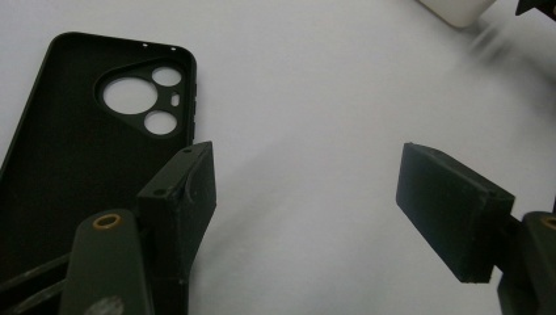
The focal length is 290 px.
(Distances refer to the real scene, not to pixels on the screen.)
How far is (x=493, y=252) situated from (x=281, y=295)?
0.319 ft

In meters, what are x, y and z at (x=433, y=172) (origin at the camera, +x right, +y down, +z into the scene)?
(0.047, 0.004, 0.086)

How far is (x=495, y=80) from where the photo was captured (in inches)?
11.88

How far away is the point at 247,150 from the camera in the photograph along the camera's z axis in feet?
0.572

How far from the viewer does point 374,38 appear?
0.274 m

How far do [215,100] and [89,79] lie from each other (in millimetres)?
72

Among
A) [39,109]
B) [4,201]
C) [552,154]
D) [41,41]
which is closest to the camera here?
[4,201]

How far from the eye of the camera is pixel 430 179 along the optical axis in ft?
0.285

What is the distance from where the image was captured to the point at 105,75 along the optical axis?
0.167m

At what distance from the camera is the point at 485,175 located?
0.226 metres

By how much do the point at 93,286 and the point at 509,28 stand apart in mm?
509

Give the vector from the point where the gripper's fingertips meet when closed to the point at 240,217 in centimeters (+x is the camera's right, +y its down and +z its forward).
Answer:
(-3.0, 3.0, 4.1)

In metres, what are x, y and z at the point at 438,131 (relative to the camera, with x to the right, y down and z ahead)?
(0.133, -0.021, 0.235)

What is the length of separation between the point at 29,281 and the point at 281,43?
0.217 m

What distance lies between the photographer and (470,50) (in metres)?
0.319

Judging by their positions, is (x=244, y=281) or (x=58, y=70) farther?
(x=58, y=70)

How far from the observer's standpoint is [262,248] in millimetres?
148

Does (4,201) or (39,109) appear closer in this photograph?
(4,201)

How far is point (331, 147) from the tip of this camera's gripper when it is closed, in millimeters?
87

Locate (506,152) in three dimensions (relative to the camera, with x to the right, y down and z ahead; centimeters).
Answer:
(20.1, -0.4, 24.8)

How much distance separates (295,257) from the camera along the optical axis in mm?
151

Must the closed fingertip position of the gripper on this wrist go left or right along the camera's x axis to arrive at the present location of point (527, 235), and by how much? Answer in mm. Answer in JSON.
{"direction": "right", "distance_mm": 44}

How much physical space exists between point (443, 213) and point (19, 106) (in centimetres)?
19.9

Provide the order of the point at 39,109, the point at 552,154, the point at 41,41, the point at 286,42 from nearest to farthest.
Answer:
the point at 39,109 < the point at 41,41 < the point at 286,42 < the point at 552,154

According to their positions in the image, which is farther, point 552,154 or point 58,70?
point 552,154

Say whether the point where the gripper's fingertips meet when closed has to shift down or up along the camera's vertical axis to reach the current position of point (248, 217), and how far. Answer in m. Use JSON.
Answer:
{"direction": "down", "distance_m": 0.030}

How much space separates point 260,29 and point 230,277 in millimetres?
189
